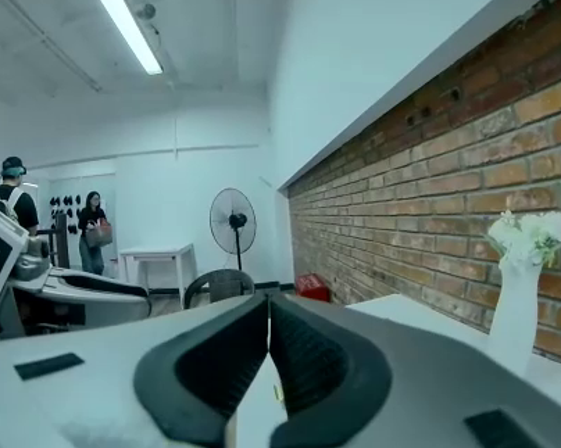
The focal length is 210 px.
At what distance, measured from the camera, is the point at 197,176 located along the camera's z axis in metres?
2.73

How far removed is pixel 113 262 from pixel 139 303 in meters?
3.56

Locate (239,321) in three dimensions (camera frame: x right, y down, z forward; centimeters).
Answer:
(-1.8, 4.5, 9.4)

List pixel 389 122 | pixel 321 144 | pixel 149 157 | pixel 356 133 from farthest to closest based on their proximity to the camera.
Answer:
pixel 149 157, pixel 321 144, pixel 356 133, pixel 389 122

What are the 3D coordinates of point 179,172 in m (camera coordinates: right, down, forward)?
(-1.419, -0.687, 2.702)

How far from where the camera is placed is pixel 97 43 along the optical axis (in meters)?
1.41

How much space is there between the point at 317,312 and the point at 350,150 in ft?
3.52

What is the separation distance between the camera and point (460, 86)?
1.208 feet

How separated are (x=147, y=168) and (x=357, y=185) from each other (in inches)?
114.08

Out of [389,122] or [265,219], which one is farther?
[265,219]

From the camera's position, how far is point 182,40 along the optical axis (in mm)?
1659

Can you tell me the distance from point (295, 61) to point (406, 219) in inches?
52.51

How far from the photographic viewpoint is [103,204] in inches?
104.26

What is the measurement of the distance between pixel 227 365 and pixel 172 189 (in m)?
3.06

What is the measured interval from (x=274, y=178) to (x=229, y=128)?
97.0cm

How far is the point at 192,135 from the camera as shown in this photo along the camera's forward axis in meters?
2.67

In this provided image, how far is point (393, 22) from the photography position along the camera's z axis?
1.178 ft

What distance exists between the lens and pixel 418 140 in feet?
1.86

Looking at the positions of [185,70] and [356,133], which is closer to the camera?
[356,133]

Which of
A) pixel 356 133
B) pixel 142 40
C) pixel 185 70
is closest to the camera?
pixel 356 133

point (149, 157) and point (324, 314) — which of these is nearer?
point (324, 314)

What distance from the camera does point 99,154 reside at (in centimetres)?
254.3

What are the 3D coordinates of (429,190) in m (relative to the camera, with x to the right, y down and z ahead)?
(0.457, -0.086, 0.563)
